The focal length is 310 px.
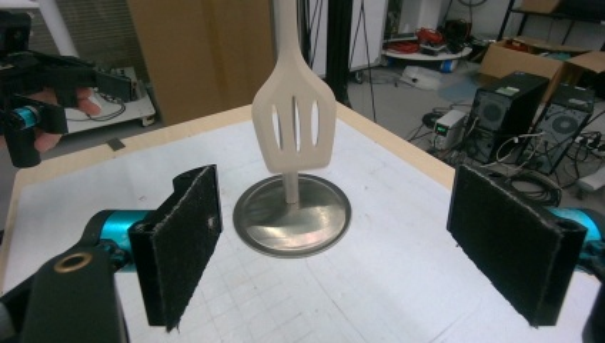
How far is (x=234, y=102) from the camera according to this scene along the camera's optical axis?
201.2cm

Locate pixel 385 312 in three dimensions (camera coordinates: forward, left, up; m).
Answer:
(0.285, -0.077, -0.130)

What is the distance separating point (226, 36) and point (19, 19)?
5.222 feet

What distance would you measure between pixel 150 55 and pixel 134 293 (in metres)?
1.667

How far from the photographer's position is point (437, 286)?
30.6cm

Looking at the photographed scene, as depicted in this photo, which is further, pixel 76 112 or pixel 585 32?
pixel 585 32

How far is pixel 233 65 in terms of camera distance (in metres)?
1.877

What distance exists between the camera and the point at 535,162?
146.1 cm

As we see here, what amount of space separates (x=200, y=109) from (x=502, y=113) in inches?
64.76

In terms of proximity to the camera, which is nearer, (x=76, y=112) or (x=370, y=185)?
(x=370, y=185)

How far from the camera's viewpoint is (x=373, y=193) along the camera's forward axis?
0.420 m

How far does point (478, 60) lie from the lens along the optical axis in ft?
9.166

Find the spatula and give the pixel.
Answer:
(294, 125)

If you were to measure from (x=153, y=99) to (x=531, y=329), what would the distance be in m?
2.281

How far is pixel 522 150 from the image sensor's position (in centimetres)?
148.2

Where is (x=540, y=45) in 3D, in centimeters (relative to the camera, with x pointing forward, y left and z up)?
(221.1, -170.8, 90.4)

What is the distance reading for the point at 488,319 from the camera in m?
0.278

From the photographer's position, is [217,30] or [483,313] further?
[217,30]
